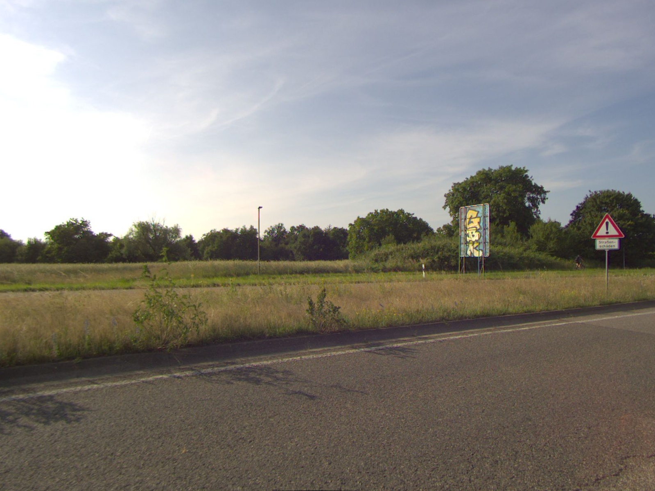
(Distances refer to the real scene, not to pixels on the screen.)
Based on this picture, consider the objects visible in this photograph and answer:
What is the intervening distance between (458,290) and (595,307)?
11.8 feet

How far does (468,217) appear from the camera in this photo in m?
31.8

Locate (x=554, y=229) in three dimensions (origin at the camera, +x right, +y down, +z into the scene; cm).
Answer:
(2995, -203, 5407)

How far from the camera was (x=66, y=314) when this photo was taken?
5.52 metres

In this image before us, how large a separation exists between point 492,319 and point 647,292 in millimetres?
7937

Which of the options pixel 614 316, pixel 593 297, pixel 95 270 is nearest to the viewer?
pixel 614 316

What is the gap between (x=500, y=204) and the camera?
6340cm

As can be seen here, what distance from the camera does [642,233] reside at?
175ft

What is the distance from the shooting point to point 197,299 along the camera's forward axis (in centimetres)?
668

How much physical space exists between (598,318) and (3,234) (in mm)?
92741

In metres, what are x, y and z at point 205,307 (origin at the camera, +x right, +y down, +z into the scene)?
(-1.93, 0.94, 6.31)

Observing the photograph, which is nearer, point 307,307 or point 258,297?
point 307,307

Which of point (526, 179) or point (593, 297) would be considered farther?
point (526, 179)

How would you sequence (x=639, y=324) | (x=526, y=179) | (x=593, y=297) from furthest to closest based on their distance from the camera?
1. (x=526, y=179)
2. (x=593, y=297)
3. (x=639, y=324)

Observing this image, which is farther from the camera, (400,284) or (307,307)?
(400,284)

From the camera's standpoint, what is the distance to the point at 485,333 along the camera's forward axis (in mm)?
6986

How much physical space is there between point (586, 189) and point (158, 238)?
224ft

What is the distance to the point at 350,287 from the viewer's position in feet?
30.9

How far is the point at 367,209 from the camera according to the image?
7894 centimetres

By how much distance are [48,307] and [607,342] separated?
8497 millimetres

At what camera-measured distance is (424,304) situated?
27.5ft

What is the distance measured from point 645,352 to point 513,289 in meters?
4.75

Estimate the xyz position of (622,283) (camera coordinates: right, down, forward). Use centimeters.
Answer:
(943, 117, 1313)
